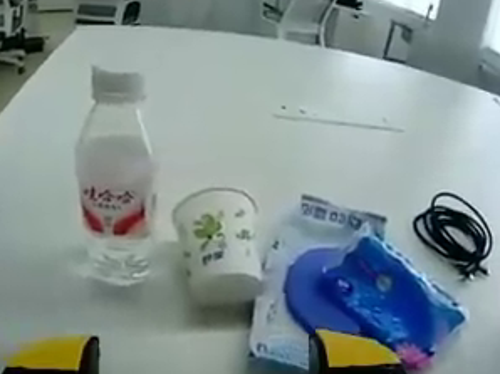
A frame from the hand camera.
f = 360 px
The location of the blue plastic packet near column 398, row 307: how do I move the paper cup near column 212, row 218 there, using the camera's left/right, up/down and forward/back?
0.161 m right, then 0.080 m down, then 0.009 m back
From this view, does the paper cup appear narrower than 0.09 m? (Y/N)
Y
